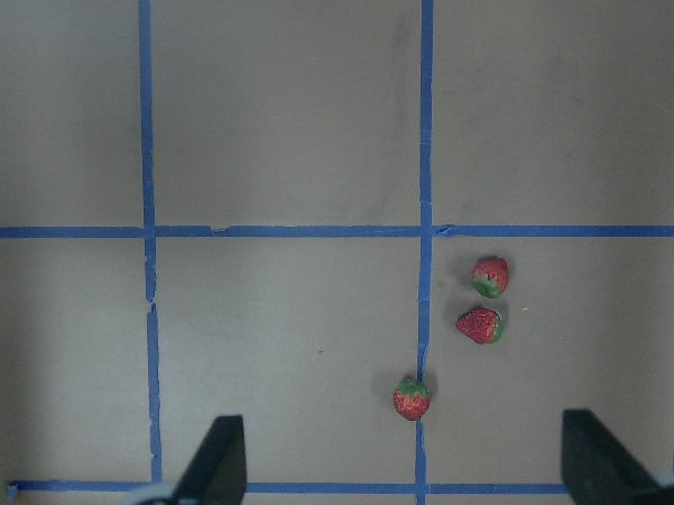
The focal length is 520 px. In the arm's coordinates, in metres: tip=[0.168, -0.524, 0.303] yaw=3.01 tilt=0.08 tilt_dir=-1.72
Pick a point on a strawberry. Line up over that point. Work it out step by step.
Strawberry: pixel (412, 397)
Where the gripper would land: (377, 295)
Error right in the picture ≈ 0.026 m
Error up in the picture ≈ -0.085 m
Picture right, in the arm's axes = (cos(yaw), sin(yaw)) = (cos(3.01), sin(3.01)) = (-0.991, 0.131)
Picture up, in the arm's axes = (-sin(yaw), cos(yaw)) = (-0.131, -0.991)
Move = error right × picture right + error up × picture up = 0.026 × (-0.991, 0.131) + (-0.085) × (-0.131, -0.991) = (-0.015, 0.088) m
Goal = tip + move = (0.168, -0.524) + (-0.015, 0.088) = (0.153, -0.436) m
Length of the move = √((-0.015)² + 0.088²) = 0.089 m
Lined up before the move (within 0.02 m)? 0.089 ≥ 0.02, so no
